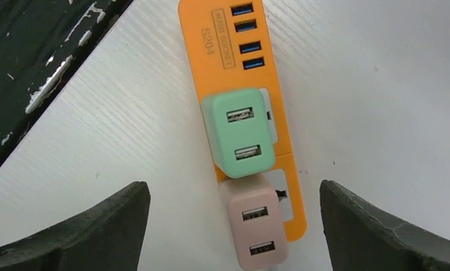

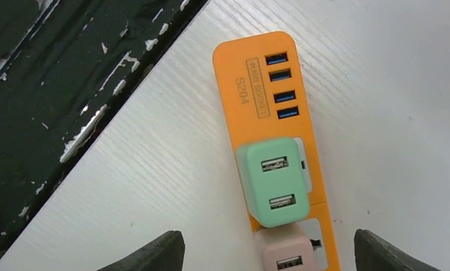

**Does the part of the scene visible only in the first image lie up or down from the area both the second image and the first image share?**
down

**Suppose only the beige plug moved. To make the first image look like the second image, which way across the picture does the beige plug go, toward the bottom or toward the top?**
toward the bottom

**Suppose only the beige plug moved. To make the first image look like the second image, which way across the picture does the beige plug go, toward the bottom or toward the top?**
toward the bottom

